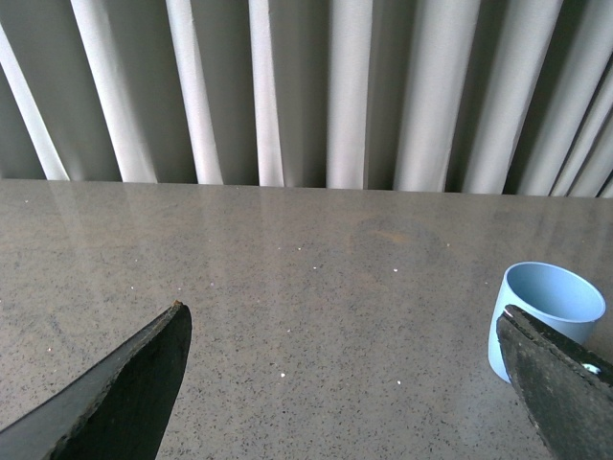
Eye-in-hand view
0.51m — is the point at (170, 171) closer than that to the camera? no
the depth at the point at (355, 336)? about 41.7cm
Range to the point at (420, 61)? about 60.9cm
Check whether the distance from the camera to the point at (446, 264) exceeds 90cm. no
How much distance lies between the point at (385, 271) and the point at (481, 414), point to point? about 21.6cm
